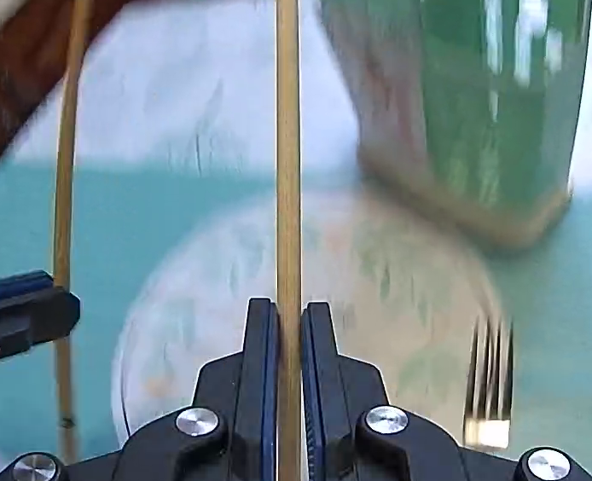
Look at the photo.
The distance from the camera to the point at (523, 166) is 19.5 centimetres.
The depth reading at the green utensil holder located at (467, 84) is 18.0 centimetres.
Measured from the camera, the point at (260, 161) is 30.0 centimetres away.
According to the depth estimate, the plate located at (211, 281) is 25.7 centimetres from the camera.
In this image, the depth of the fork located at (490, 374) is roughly 19.3 centimetres.
